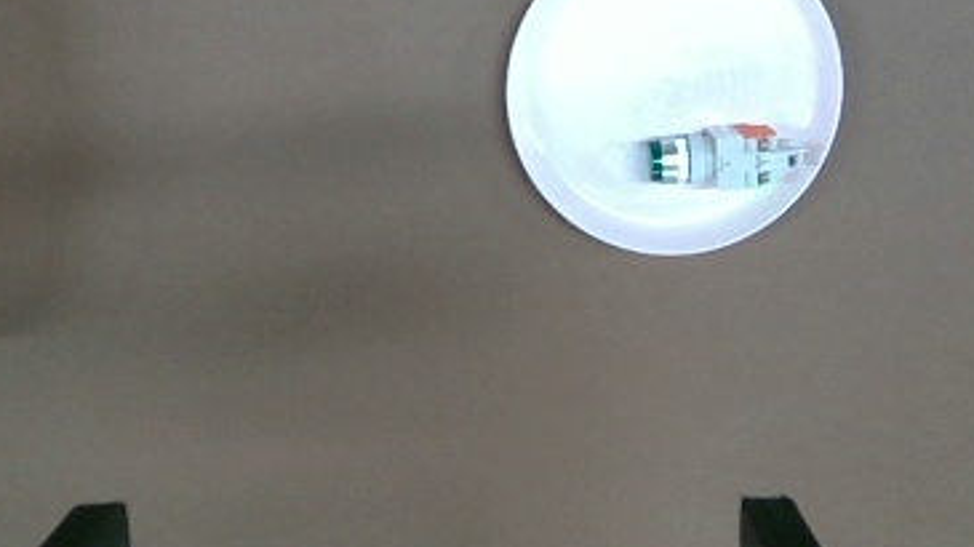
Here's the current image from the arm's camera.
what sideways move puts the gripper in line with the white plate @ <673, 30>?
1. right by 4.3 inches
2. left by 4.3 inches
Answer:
1
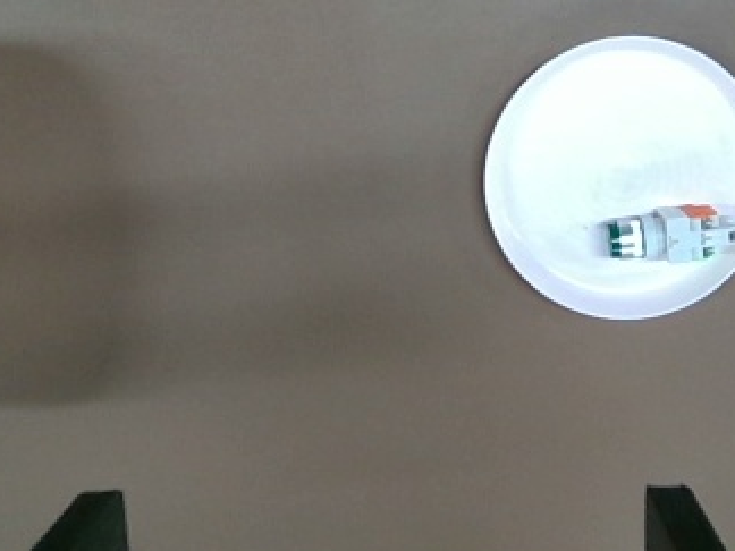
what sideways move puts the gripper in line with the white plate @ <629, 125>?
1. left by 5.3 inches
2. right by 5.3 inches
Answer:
2
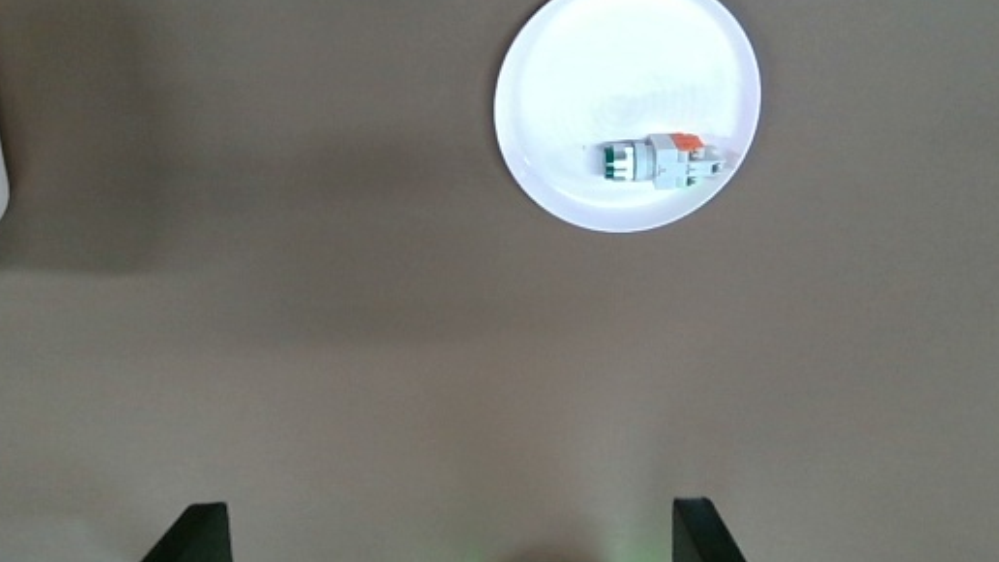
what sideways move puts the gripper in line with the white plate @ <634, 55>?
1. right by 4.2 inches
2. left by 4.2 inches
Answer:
1
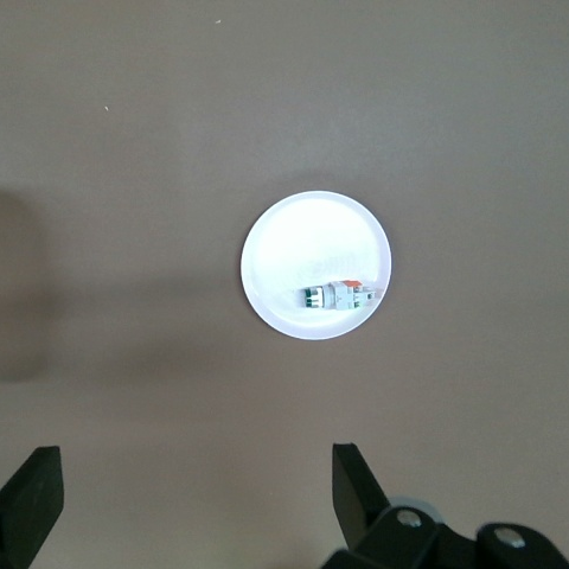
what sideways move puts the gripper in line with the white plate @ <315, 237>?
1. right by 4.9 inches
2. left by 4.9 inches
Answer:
1
